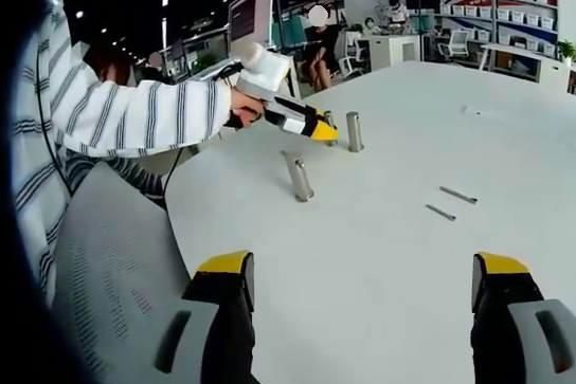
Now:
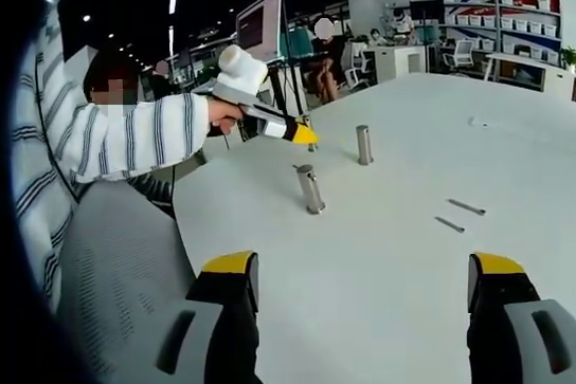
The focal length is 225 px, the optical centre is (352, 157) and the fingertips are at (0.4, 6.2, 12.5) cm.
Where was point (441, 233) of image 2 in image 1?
[432, 222]
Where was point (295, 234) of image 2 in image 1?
[286, 224]
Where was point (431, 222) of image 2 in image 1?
[422, 211]
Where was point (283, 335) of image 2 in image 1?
[275, 330]
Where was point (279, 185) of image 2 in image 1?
[268, 173]
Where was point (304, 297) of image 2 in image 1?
[294, 289]
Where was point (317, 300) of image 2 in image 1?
[307, 292]
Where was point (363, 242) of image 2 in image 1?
[353, 231]
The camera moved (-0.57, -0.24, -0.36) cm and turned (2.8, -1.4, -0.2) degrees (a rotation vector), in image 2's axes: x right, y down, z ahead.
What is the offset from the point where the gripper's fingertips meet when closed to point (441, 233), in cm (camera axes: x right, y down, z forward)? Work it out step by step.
In image 1: (432, 222)
Lens distortion: too large to triangulate
Depth by eye ≈ 22.9 cm
Right of the camera ≈ 10.0 cm
Down from the camera ≈ 8.6 cm
Offset = (right, down, depth) - fingertips = (10.0, 8.6, 22.9) - (0.4, 6.2, 12.5) = (9.6, 2.4, 10.4) cm
Between the fingers? no
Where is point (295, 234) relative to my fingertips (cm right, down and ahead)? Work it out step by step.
In image 1: (286, 224)
Lens distortion: small
Without the rotation = (286, 224) rotated by (-2.8, 1.4, 0.2) degrees = (291, 235)
Shift in x = 291 - 295 = -4 px, too small to triangulate
Depth by eye ≈ 25.7 cm
Right of the camera ≈ -6.9 cm
Down from the camera ≈ 9.3 cm
Offset = (right, down, depth) - fingertips = (-6.9, 9.3, 25.7) - (0.4, 6.2, 12.5) = (-7.3, 3.1, 13.2) cm
Between the fingers? no
